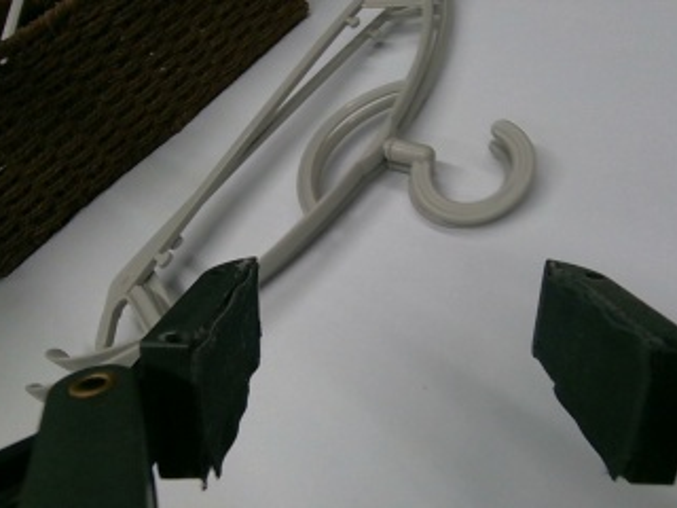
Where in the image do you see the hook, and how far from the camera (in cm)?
(466, 214), 23.6 cm

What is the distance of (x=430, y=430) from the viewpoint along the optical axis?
0.612 feet

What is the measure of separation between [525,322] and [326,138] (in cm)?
17.3

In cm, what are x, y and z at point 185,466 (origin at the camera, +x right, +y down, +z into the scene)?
(-2.4, 3.3, 7.2)

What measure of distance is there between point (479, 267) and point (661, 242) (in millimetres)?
78

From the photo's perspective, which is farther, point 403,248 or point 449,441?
point 403,248

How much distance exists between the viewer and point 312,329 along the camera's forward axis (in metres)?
0.24

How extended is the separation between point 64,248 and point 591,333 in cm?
39.5

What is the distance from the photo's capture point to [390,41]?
1.230ft

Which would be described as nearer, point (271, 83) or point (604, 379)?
point (604, 379)

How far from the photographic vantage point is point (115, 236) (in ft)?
1.17

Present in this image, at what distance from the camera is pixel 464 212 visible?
0.24 m

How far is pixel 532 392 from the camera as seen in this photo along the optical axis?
180 millimetres

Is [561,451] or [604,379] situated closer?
[604,379]

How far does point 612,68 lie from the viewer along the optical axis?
26.5 centimetres

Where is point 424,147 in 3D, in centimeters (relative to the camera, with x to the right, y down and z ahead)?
(4.9, -6.1, 26.0)

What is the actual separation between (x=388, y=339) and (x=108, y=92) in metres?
0.31

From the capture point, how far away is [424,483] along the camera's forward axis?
0.578 ft
